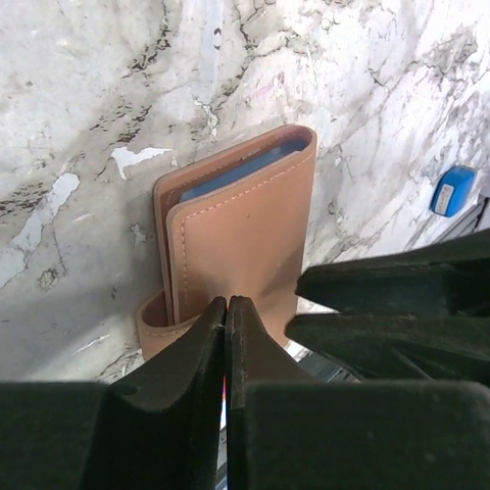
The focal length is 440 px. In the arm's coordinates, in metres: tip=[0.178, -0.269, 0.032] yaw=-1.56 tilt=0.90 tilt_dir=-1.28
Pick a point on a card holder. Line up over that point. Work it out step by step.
Card holder: at (232, 232)
Going straight down, the gripper lands at: (177, 274)
Offset right in the image: about 0.011 m
Offset up in the image: about 0.021 m
Image right, in the arm's axes = (cos(yaw), sin(yaw)) = (cos(-1.56), sin(-1.56)) = (0.011, -1.000)
Image up, in the arm's axes = (-sin(yaw), cos(yaw)) = (1.000, 0.011)
Move = offset right * image right + offset up * image up = 0.011 * (0.011, -1.000) + 0.021 * (1.000, 0.011) = (0.021, -0.011) m
Target = tip + move = (0.178, -0.269) + (0.021, -0.011) = (0.199, -0.280) m
Distance to move = sqrt(0.021^2 + (-0.011)^2) = 0.024 m
Lined up already (within 0.02 m)? 0.024 >= 0.02, so no
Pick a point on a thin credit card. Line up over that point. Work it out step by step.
Thin credit card: at (292, 145)
Going straight down, the gripper lands at: (177, 274)
Offset right in the image: about 0.057 m
Offset up in the image: about 0.033 m
Image right, in the arm's axes = (cos(yaw), sin(yaw)) = (cos(-1.56), sin(-1.56)) = (0.011, -1.000)
Image up, in the arm's axes = (-sin(yaw), cos(yaw)) = (1.000, 0.011)
Move = offset right * image right + offset up * image up = 0.057 * (0.011, -1.000) + 0.033 * (1.000, 0.011) = (0.034, -0.057) m
Target = tip + move = (0.178, -0.269) + (0.034, -0.057) = (0.212, -0.326) m
Distance to move = sqrt(0.034^2 + (-0.057)^2) = 0.066 m
Lined up already (within 0.02 m)? 0.066 >= 0.02, so no
